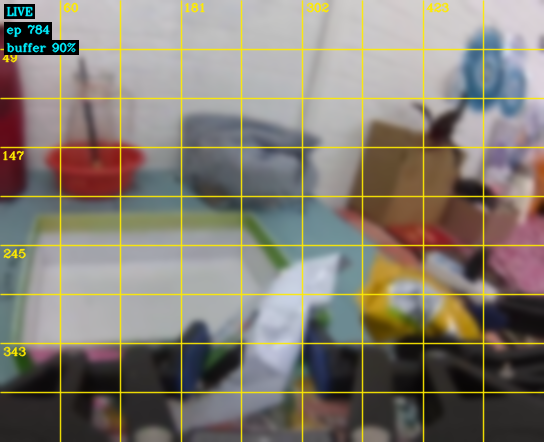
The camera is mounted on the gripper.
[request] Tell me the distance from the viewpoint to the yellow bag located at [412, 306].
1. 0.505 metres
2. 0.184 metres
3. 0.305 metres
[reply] 2
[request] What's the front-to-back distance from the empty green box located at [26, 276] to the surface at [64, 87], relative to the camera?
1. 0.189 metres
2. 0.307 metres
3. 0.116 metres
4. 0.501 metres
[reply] 2
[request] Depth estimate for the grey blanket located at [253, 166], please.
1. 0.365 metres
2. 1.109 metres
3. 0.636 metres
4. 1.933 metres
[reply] 3
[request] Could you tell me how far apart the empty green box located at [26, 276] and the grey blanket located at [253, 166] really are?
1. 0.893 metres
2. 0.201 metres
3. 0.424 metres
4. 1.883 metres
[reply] 3
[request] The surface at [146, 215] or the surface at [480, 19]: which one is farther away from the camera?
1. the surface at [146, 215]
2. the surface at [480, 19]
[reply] 2
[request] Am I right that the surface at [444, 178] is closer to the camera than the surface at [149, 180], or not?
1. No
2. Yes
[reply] 1
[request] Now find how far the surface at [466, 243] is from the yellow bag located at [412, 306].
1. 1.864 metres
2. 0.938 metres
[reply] 2
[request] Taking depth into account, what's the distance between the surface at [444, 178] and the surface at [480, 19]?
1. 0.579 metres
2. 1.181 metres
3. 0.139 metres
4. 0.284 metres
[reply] 1
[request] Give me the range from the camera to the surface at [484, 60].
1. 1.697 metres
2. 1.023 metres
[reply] 2
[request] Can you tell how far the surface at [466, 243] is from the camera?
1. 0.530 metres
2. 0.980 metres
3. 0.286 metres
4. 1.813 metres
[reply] 2
